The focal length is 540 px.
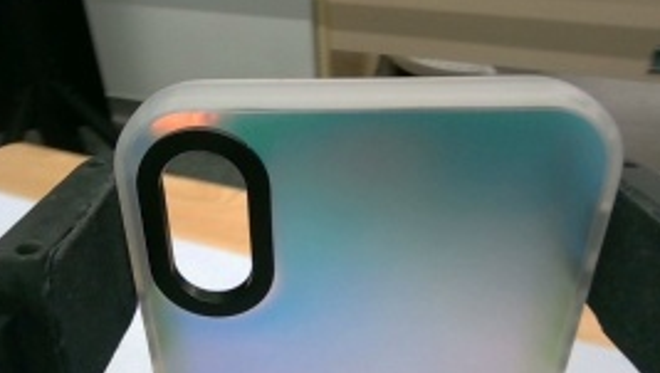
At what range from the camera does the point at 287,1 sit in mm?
1400

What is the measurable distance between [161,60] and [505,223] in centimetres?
173.5

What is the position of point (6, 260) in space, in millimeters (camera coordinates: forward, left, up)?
(60, 37, -8)

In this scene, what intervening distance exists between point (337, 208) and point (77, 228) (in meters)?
0.033

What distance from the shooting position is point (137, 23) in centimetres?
160.7

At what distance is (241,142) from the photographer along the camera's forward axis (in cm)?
6.5

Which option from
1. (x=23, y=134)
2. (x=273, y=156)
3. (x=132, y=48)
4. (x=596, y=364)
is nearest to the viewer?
(x=273, y=156)

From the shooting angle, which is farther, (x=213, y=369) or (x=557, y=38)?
(x=557, y=38)

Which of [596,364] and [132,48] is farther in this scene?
[132,48]

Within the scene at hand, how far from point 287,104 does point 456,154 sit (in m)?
0.022

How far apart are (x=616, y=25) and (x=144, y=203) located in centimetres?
136.1

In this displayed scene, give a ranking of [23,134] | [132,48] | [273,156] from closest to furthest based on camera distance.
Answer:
1. [273,156]
2. [23,134]
3. [132,48]

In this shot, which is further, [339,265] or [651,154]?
[651,154]

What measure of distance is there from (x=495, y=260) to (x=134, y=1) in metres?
1.707

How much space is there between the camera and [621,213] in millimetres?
78

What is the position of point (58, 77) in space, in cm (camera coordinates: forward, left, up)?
(146.7, 77.1, 30.8)

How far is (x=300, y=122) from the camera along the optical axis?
2.53 inches

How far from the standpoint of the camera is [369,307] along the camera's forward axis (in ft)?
0.259

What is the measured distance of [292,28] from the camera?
144.5cm

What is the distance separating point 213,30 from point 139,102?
449 mm

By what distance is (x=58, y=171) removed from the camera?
56.3 cm

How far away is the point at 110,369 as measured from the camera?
35.1cm

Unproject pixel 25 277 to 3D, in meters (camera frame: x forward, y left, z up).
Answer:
(0.061, 0.035, -0.010)
